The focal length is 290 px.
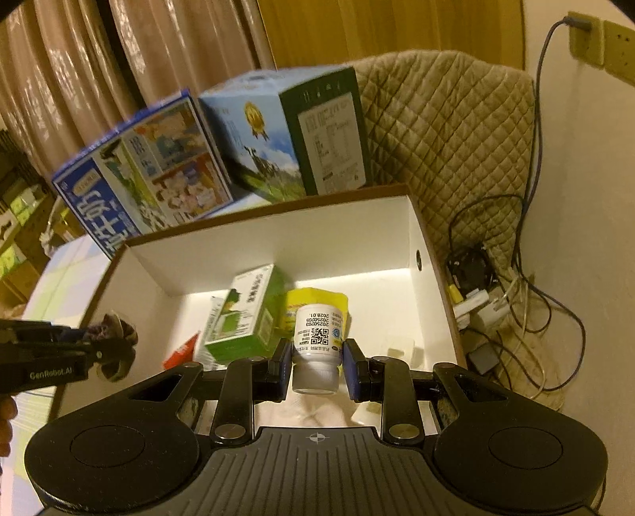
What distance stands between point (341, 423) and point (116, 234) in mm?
494

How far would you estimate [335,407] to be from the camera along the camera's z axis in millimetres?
220

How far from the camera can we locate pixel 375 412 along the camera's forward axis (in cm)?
22.1

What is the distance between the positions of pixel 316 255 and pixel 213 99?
0.31m

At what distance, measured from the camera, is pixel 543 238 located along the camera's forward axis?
51.5cm

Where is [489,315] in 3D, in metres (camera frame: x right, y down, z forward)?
(0.304, 0.069, 0.455)

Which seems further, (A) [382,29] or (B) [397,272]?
(A) [382,29]

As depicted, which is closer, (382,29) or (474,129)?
(382,29)

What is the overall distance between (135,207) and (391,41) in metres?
0.53

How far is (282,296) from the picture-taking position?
1.073 ft

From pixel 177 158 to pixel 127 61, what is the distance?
1.20m

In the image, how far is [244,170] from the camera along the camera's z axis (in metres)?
0.49

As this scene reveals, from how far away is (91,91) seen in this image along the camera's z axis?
0.98 meters

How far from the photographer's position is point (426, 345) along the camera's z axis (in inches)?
10.36

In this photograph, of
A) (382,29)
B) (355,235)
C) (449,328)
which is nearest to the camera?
(449,328)

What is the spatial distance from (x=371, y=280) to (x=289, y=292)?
0.10 m

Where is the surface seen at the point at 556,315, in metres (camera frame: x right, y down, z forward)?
(0.534, 0.088, 0.497)

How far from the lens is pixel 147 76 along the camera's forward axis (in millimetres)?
1009

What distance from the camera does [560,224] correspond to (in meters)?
0.45

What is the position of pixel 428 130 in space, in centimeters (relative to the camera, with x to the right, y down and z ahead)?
(20.0, -25.7, 45.7)

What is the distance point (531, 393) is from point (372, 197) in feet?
1.74

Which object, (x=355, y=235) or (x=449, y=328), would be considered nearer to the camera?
(x=449, y=328)

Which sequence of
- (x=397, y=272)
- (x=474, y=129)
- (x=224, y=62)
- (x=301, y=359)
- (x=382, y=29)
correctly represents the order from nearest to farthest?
(x=301, y=359) → (x=397, y=272) → (x=382, y=29) → (x=474, y=129) → (x=224, y=62)
